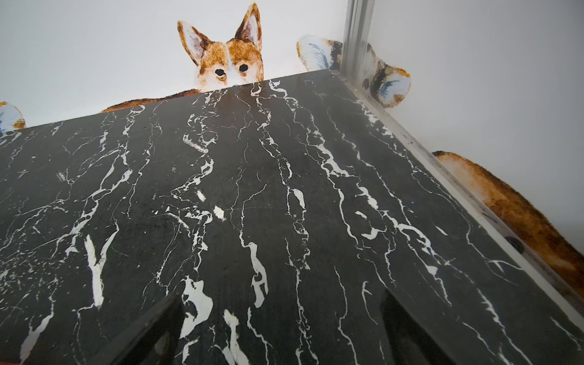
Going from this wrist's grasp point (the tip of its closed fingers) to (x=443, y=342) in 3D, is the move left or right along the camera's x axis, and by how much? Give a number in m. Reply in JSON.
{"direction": "right", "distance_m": 0.049}

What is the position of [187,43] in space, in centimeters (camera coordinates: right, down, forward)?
(-17.9, -24.0, 37.3)

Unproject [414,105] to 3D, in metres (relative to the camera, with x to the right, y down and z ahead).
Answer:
(0.206, -0.117, 0.325)

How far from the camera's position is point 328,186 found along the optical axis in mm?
229

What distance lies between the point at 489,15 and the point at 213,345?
1.313 ft

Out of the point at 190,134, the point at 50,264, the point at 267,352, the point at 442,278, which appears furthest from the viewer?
the point at 190,134

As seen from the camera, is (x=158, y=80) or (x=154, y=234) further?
(x=158, y=80)

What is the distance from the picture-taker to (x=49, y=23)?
32.2 centimetres

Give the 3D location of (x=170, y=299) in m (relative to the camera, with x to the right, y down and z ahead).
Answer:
(-0.094, 0.088, 0.167)

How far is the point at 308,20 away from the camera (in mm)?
390

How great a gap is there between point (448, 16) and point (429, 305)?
320 mm

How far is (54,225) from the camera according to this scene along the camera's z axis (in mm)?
223

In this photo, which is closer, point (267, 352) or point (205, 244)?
point (267, 352)

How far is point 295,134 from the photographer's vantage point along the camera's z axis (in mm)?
290

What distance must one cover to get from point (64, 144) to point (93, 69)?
0.144 m

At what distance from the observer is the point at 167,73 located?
394mm

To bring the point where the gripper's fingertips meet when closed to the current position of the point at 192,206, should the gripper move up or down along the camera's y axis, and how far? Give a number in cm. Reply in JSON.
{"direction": "up", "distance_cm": 2.8}

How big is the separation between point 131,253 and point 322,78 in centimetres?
39.1

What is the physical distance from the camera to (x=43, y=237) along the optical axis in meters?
0.214

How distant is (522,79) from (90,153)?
1.766 ft

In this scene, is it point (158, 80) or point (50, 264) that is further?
point (158, 80)

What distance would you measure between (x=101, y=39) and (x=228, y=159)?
1.049ft

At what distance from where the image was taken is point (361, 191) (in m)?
0.222

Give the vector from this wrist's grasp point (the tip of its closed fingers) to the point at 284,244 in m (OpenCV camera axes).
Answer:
(-0.001, 0.002, 0.095)

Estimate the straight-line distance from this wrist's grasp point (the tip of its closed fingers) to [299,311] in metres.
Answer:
0.073

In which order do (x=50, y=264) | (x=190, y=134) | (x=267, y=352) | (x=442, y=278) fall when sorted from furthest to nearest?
(x=190, y=134), (x=50, y=264), (x=442, y=278), (x=267, y=352)

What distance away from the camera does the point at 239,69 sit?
41.6cm
